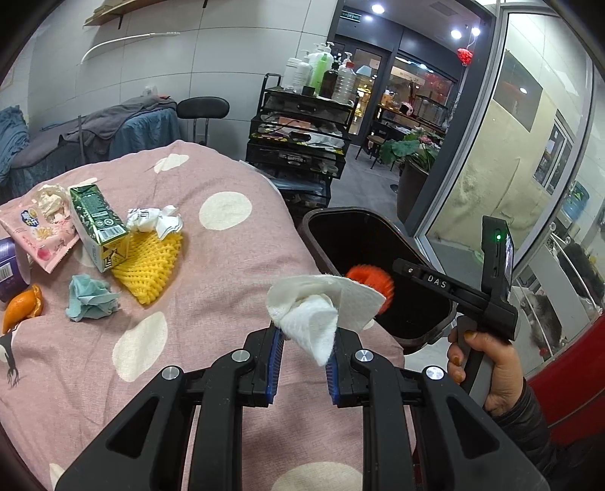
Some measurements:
the dark trash bin located at <435, 332> distance from the crumpled white wrapper located at <153, 221>: 394 millimeters
the dark trash bin located at <435, 332> camera distance: 279 millimeters
depth reading for point <185, 315>: 162 millimeters
